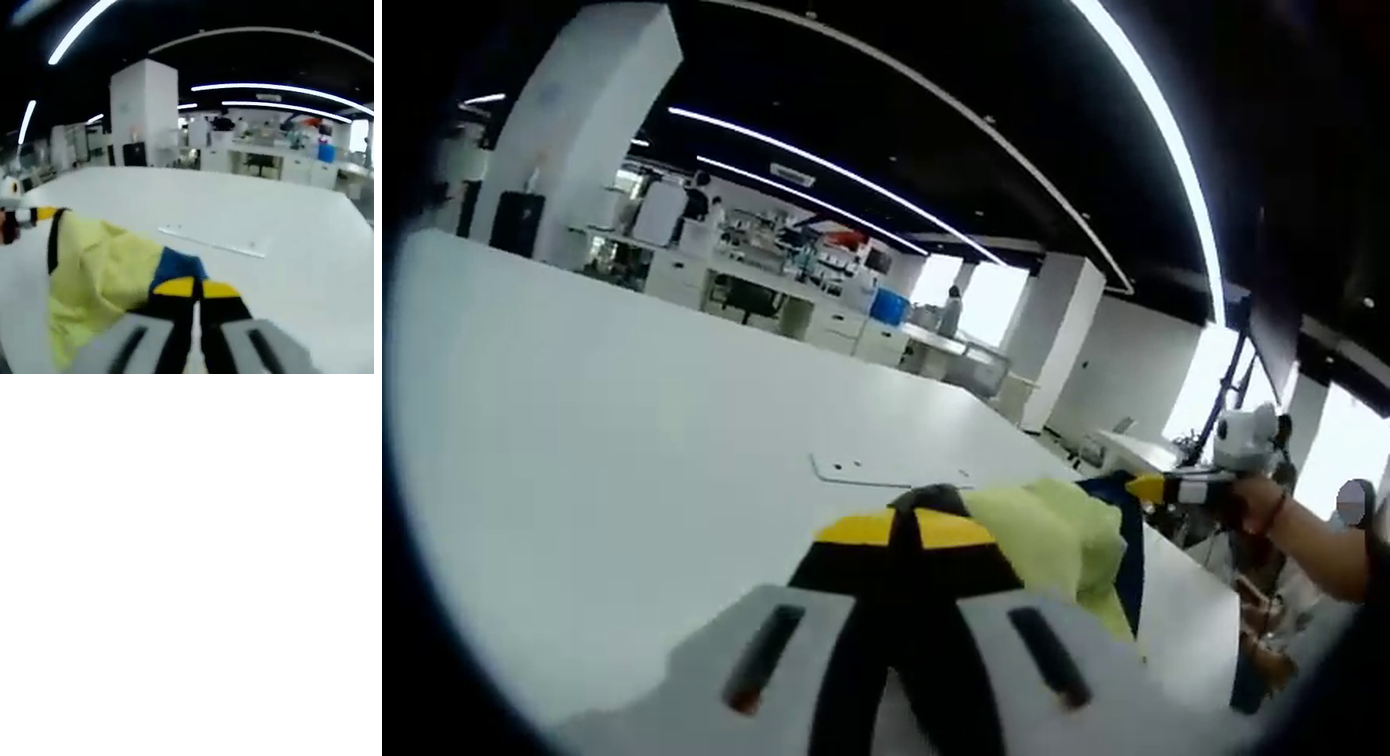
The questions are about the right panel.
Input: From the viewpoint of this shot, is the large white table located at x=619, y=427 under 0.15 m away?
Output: no
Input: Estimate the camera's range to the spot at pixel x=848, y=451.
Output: 0.45 m
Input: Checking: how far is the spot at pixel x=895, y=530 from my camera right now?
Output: 0.10 m
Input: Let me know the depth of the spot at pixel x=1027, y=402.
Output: 4.27 m
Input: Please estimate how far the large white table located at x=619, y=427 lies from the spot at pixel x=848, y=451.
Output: 0.30 m
